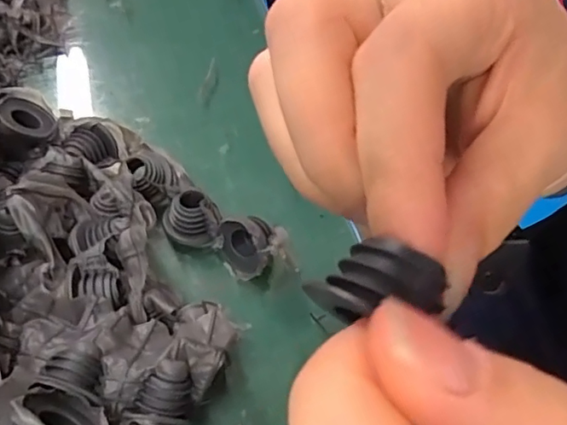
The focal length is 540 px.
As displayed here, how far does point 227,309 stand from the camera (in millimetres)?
245

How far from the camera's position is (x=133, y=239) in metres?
0.223

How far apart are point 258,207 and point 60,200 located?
0.309 feet

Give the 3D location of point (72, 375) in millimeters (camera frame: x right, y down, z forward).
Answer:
(-71, 55, 183)

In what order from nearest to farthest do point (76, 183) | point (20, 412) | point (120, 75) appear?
point (20, 412) → point (76, 183) → point (120, 75)

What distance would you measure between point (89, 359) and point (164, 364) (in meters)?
0.026

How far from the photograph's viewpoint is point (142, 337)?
210 mm

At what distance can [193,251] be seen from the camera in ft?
0.859

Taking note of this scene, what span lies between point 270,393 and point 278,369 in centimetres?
1.0

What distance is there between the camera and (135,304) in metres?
0.217

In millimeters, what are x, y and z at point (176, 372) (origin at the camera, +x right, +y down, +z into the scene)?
(-38, 57, 194)

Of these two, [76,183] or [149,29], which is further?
[149,29]

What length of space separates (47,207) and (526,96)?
192 mm

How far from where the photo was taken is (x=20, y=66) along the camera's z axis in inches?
12.96

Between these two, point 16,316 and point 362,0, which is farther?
point 16,316

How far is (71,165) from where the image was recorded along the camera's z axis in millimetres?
257

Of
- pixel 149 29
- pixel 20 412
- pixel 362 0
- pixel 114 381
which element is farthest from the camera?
pixel 149 29

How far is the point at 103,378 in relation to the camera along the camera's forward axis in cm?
18.9

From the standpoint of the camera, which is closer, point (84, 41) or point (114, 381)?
point (114, 381)

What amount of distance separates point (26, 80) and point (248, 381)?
9.05 inches

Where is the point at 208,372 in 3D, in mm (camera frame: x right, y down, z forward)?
(-28, 59, 202)

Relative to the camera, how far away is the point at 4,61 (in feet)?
1.073

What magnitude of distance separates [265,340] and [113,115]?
0.164m
